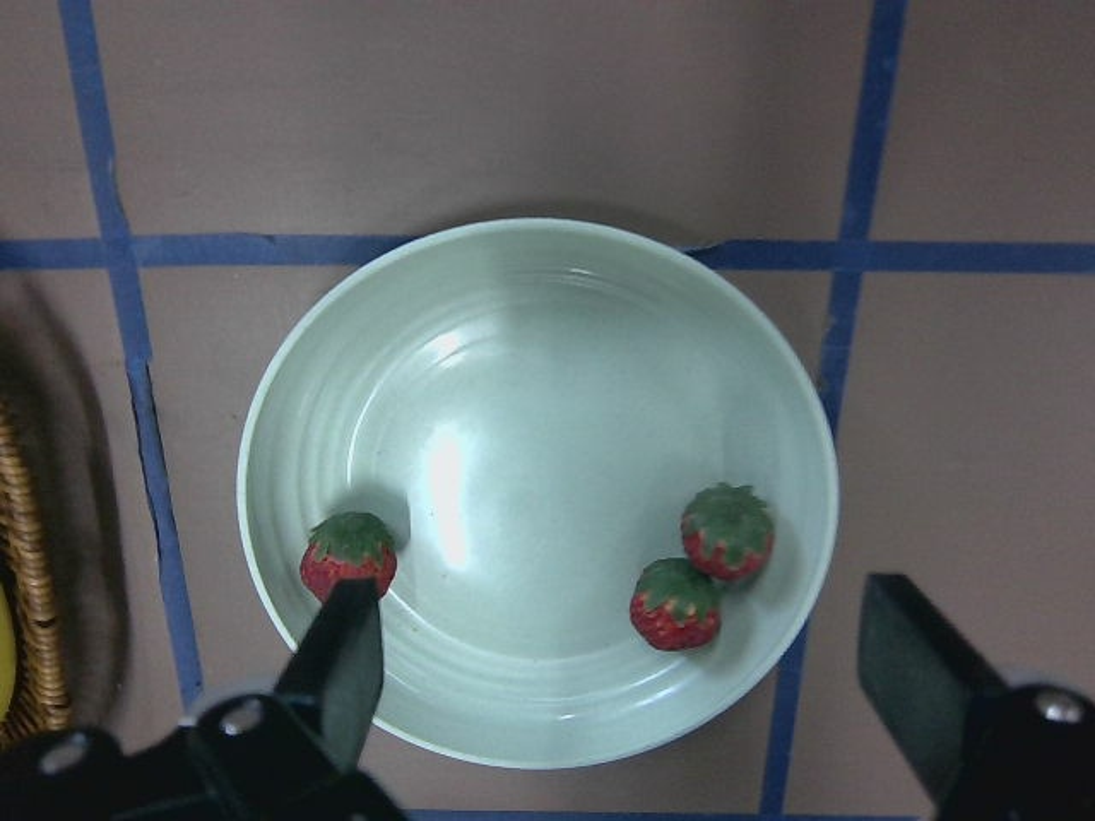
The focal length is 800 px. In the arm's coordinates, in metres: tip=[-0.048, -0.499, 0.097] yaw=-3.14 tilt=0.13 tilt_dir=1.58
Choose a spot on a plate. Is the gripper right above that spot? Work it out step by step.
Plate: at (522, 389)
Spot straight below the gripper: (602, 412)
Gap right in the picture ≈ -0.026 m
Gap up in the picture ≈ 0.009 m
Picture right, in the arm's axes = (cos(yaw), sin(yaw)) = (cos(-3.14), sin(-3.14)) = (-1.000, -0.002)
Picture up, in the arm's axes = (-sin(yaw), cos(yaw)) = (0.002, -1.000)
Move = gap right × picture right + gap up × picture up = -0.026 × (-1.000, -0.002) + 0.009 × (0.002, -1.000) = (0.026, -0.009) m
Target = tip + move = (-0.048, -0.499) + (0.026, -0.009) = (-0.022, -0.508) m
Distance to move = √(0.026² + (-0.009)²) = 0.028 m
Lined up (within 0.02 m)? 0.028 ≥ 0.02, so no
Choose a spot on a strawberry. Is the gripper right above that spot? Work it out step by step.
Strawberry: at (674, 599)
Spot straight below the gripper: (602, 412)
Gap right in the picture ≈ 0.024 m
Gap up in the picture ≈ -0.059 m
Picture right, in the arm's axes = (cos(yaw), sin(yaw)) = (cos(-3.14), sin(-3.14)) = (-1.000, -0.002)
Picture up, in the arm's axes = (-sin(yaw), cos(yaw)) = (0.002, -1.000)
Move = gap right × picture right + gap up × picture up = 0.024 × (-1.000, -0.002) + (-0.059) × (0.002, -1.000) = (-0.024, 0.059) m
Target = tip + move = (-0.048, -0.499) + (-0.024, 0.059) = (-0.072, -0.440) m
Distance to move = √((-0.024)² + 0.059²) = 0.064 m
Lined up (within 0.02 m)? 0.064 ≥ 0.02, so no
